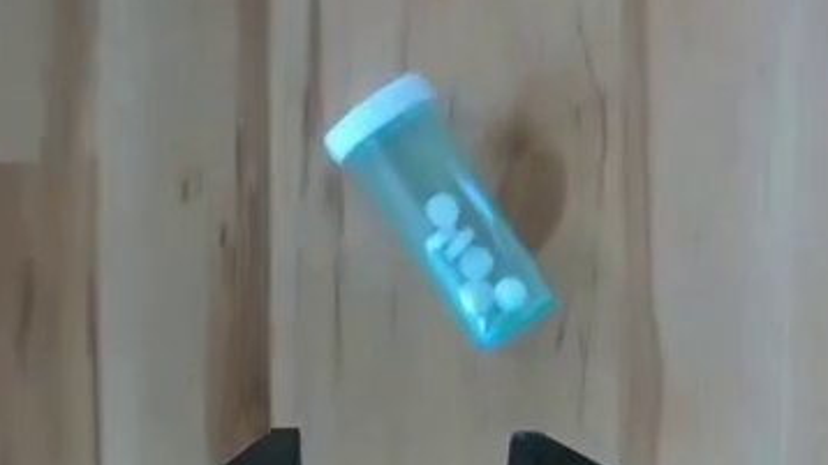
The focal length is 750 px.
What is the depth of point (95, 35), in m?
0.187
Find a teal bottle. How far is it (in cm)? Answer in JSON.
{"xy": [447, 244], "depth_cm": 18.2}
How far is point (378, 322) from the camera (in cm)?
18.8
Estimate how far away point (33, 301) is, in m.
0.190
